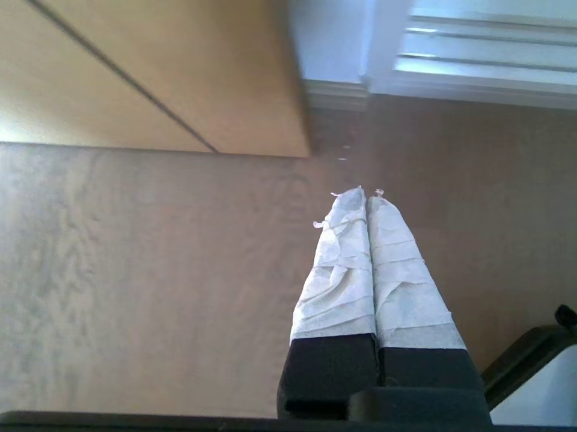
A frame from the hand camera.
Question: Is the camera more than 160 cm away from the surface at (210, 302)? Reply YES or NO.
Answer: NO

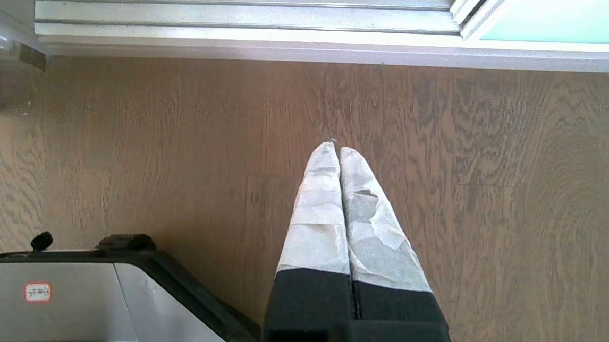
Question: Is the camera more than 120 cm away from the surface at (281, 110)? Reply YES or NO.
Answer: NO

